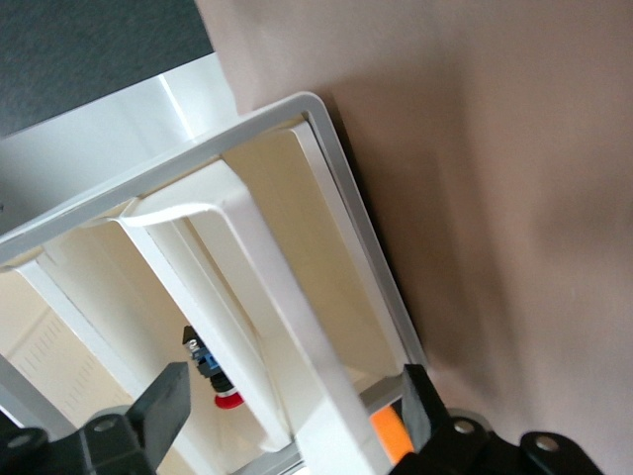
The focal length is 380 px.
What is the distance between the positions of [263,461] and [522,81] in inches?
14.02

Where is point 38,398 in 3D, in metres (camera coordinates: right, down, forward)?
(-0.211, 0.117, 0.285)

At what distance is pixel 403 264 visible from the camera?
11.73 inches

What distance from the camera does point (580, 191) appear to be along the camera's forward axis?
118mm

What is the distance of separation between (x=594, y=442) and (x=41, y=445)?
21.6cm

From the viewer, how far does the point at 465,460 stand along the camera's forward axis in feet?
0.307

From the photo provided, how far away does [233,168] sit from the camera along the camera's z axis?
1.064 feet

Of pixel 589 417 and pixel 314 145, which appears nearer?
pixel 589 417

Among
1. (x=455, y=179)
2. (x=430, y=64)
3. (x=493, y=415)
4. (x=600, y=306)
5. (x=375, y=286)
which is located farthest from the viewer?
(x=375, y=286)

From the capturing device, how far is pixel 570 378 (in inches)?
6.61

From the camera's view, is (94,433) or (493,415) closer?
(94,433)

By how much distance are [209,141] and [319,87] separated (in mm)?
91

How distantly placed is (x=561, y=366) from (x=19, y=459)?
19.7 cm

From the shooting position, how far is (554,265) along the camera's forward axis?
14.4cm

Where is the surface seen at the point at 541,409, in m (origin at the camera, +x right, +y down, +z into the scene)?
(0.119, 0.090, 0.204)

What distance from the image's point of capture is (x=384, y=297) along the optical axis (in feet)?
1.085

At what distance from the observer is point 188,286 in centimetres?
28.1
